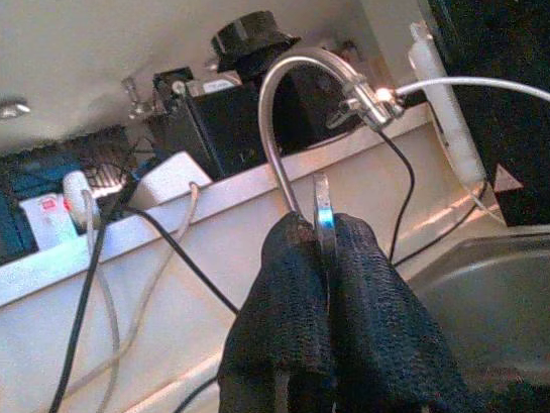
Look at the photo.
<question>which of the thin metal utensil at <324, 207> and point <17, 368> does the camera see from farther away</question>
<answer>point <17, 368></answer>
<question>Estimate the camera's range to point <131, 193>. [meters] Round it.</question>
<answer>0.50m</answer>
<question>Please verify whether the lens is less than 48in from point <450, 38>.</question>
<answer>yes</answer>
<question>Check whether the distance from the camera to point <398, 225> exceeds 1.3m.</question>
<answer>no</answer>
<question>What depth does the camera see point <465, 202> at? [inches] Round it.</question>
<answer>30in</answer>
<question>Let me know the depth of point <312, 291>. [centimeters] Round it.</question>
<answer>7cm</answer>
